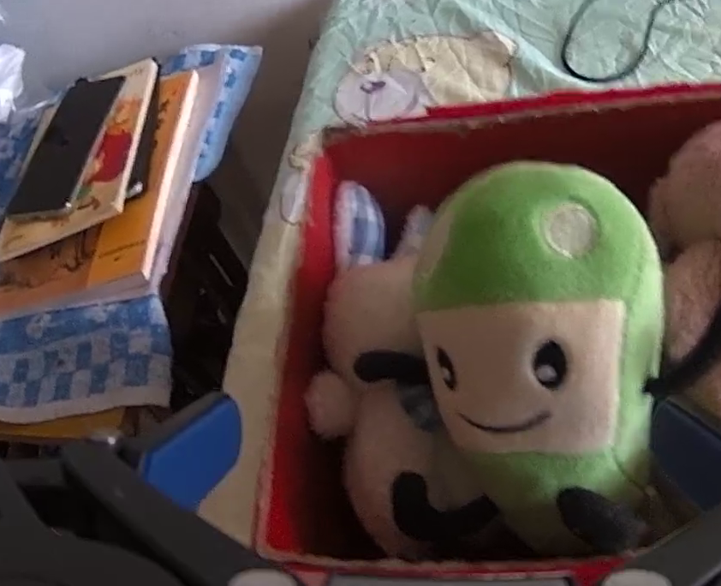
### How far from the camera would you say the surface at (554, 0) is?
Somewhere near 51.9 centimeters.

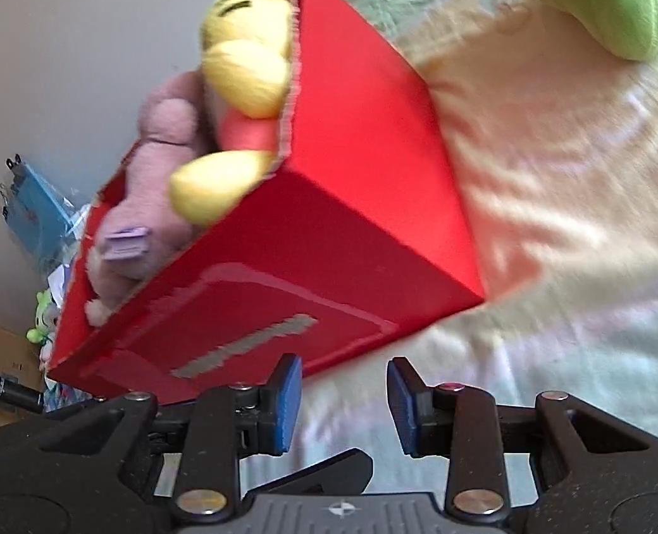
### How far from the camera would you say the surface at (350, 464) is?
Somewhere near 15.2 centimeters.

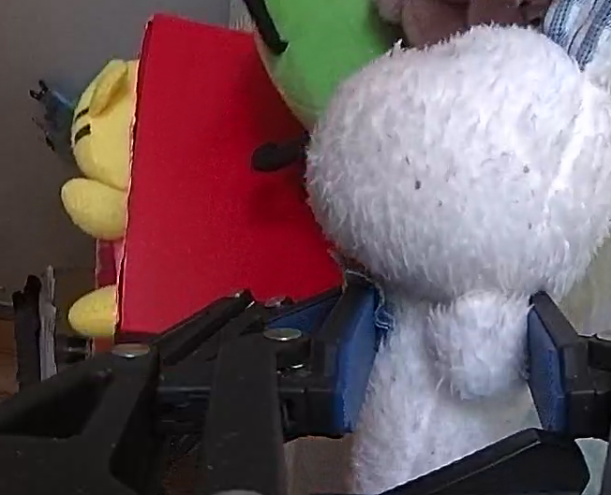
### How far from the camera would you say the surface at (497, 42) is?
Somewhere near 12.0 centimeters.

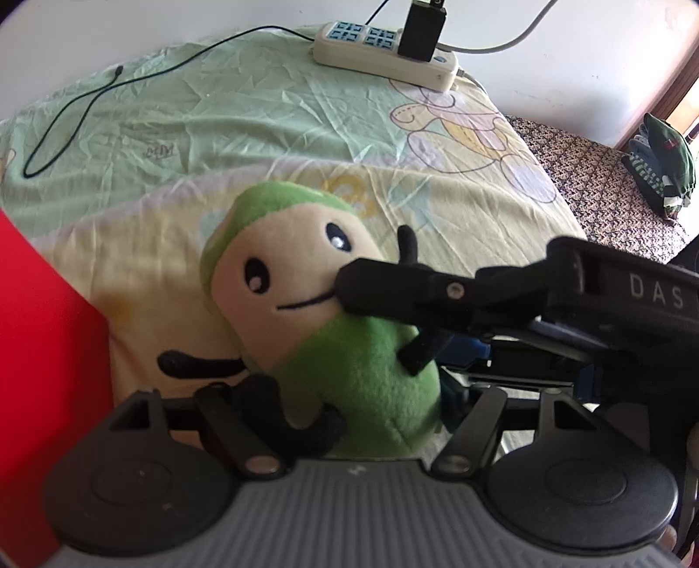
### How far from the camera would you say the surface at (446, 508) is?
Somewhere near 4.7 centimeters.

